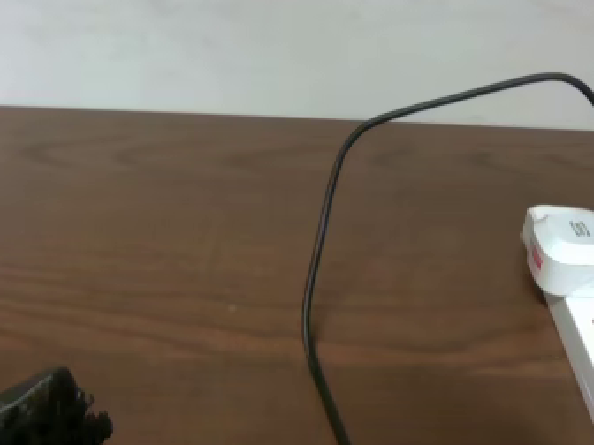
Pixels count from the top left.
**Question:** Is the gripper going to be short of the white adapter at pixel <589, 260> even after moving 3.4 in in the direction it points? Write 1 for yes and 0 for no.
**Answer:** 1

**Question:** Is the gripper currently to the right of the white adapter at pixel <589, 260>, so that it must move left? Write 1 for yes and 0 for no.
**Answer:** 0

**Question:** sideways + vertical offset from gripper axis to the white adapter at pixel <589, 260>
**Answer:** right 5.1 in / down 3.7 in

